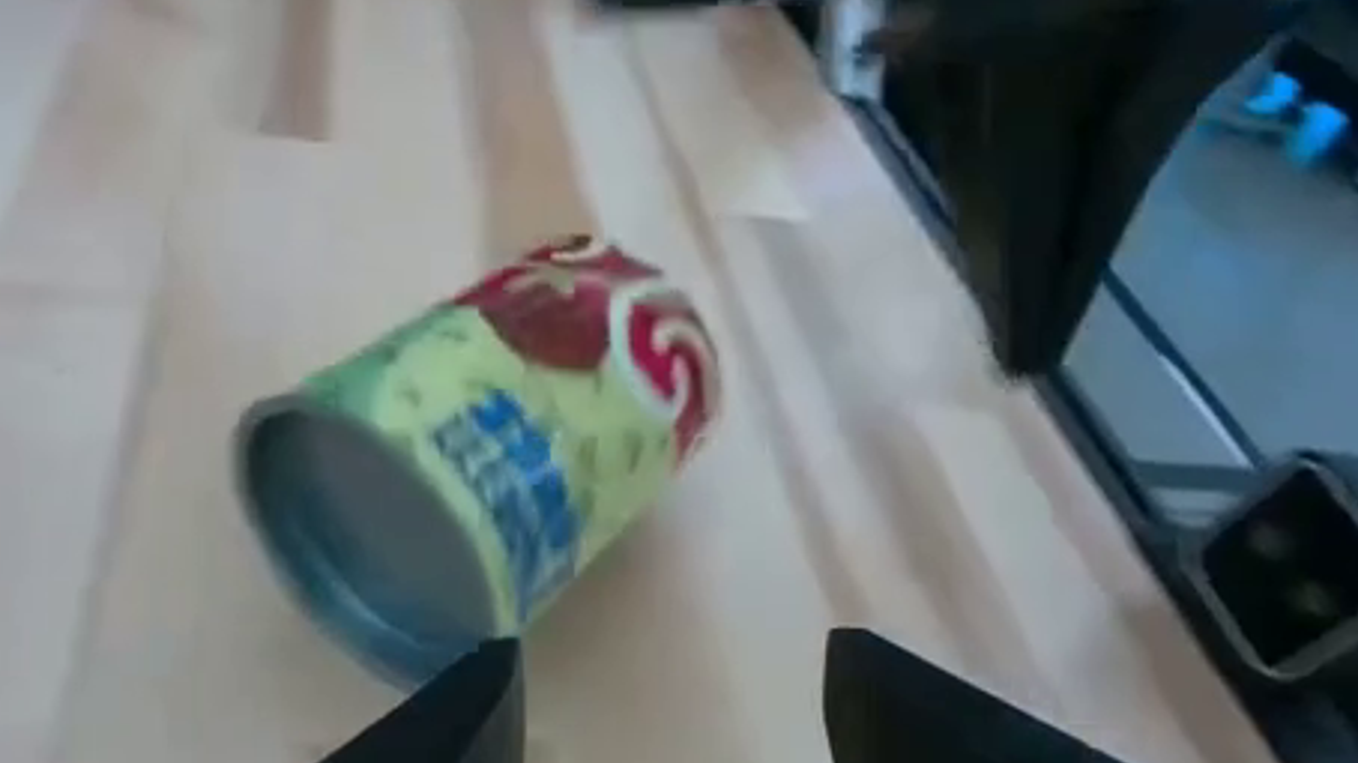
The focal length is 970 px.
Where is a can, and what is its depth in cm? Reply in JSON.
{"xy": [465, 456], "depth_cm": 15.5}
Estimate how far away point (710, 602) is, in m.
0.234
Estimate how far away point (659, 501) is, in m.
0.253
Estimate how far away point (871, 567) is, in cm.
25.5
